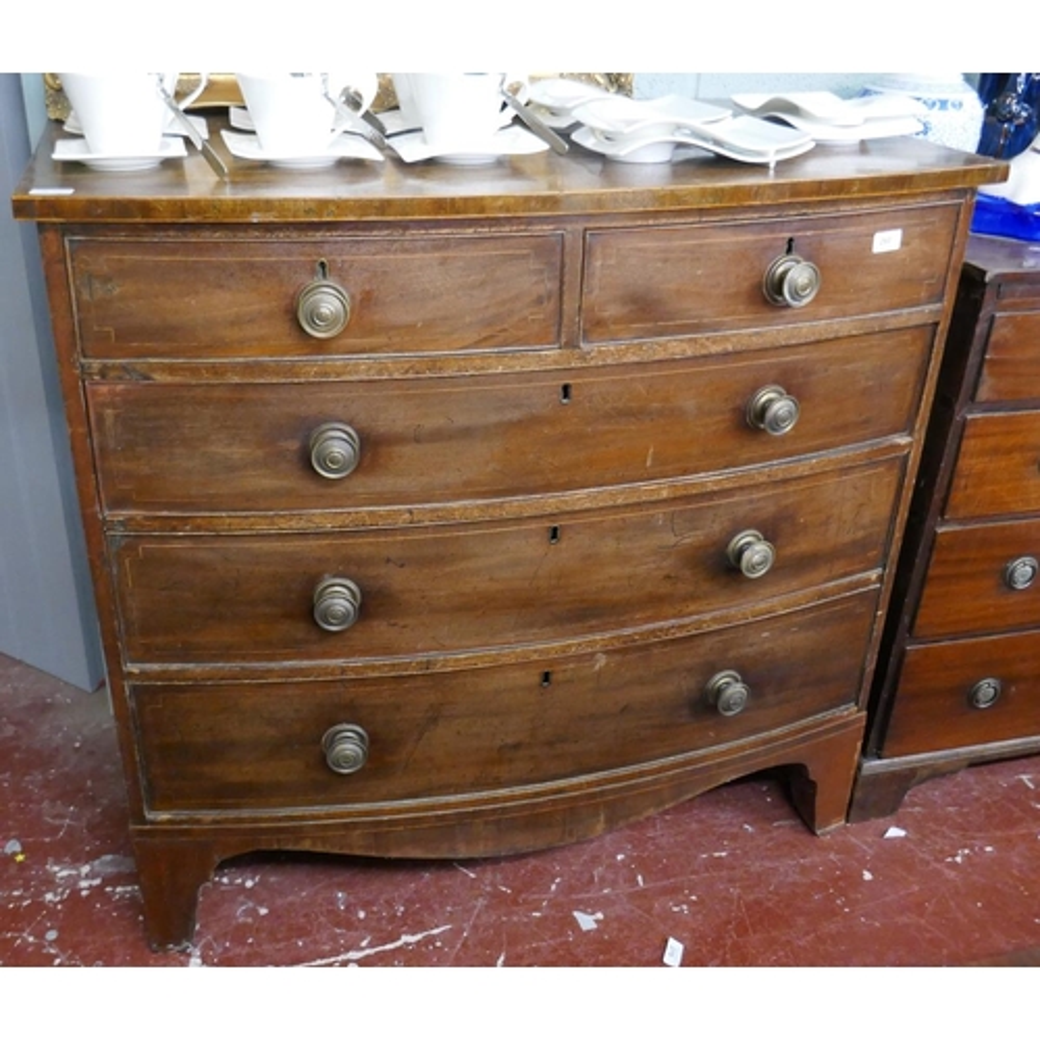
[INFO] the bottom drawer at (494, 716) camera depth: 2.142 m
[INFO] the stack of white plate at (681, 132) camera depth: 1.973 m
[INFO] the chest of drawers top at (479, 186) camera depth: 1.853 m
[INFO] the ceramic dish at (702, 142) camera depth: 1.969 m
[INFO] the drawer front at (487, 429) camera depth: 1.945 m
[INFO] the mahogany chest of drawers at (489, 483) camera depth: 1.977 m
